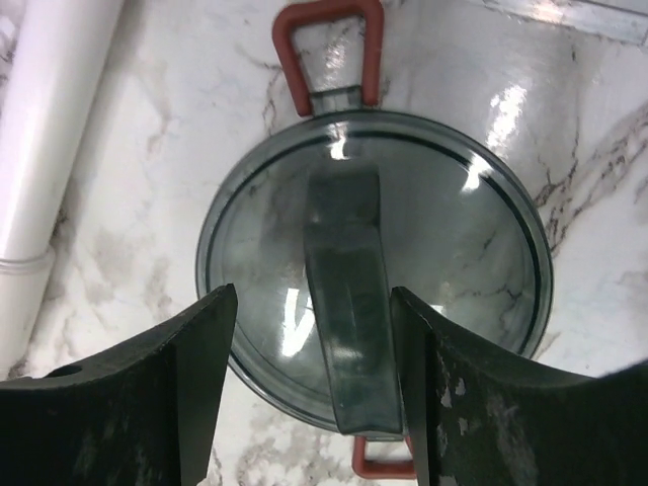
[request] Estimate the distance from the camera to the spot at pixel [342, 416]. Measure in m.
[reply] 0.139 metres.
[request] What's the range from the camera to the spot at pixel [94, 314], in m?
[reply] 0.202 metres.
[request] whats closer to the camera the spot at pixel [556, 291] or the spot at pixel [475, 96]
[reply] The spot at pixel [475, 96].
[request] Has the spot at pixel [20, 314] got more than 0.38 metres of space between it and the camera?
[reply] No.
